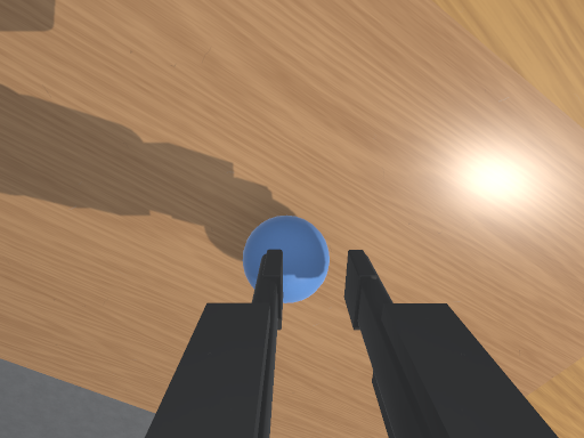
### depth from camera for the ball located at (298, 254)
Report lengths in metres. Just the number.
0.127

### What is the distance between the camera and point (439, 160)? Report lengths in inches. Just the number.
6.0

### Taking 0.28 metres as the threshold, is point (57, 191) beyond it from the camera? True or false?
false

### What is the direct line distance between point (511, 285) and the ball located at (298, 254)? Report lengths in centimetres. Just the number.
16.5

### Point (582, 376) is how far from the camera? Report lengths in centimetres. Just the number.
22.0

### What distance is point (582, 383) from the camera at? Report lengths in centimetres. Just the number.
22.3

